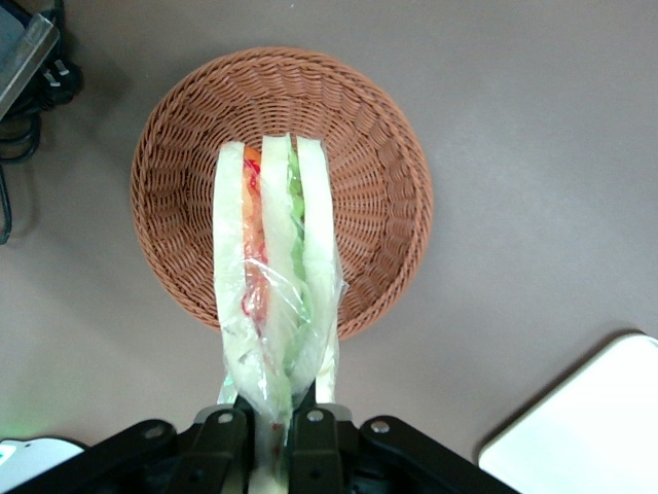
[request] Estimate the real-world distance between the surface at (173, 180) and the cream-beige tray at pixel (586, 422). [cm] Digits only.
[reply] 56
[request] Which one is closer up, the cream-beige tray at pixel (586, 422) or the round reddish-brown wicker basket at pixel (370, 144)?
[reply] round reddish-brown wicker basket
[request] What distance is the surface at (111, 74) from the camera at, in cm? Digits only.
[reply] 41
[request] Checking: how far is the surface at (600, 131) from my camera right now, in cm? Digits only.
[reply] 39
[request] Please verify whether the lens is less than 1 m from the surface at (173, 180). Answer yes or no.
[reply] Yes
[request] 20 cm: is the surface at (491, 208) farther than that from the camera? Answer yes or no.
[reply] Yes
